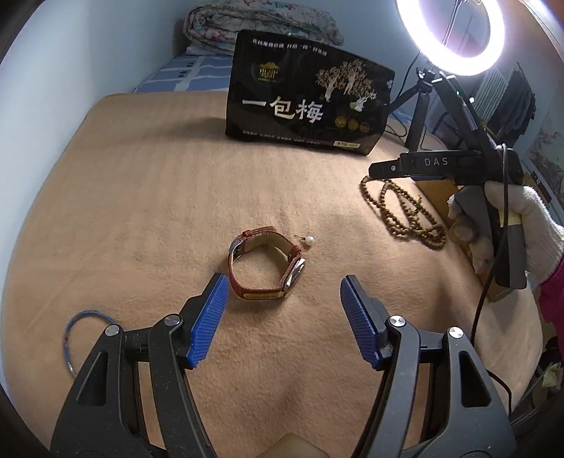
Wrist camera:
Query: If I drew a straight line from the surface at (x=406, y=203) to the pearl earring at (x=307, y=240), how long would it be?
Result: Around 0.183 m.
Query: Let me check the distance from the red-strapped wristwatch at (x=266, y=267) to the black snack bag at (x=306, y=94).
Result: Around 0.227 m.
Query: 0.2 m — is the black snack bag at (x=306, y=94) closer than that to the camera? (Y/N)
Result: N.
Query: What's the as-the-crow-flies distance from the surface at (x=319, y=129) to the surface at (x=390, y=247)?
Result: Around 0.186 m.
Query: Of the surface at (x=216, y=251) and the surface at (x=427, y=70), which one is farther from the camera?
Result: The surface at (x=427, y=70).
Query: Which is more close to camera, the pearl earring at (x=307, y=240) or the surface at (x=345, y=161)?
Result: The pearl earring at (x=307, y=240).
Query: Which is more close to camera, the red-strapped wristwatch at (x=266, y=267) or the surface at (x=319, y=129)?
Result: The red-strapped wristwatch at (x=266, y=267).
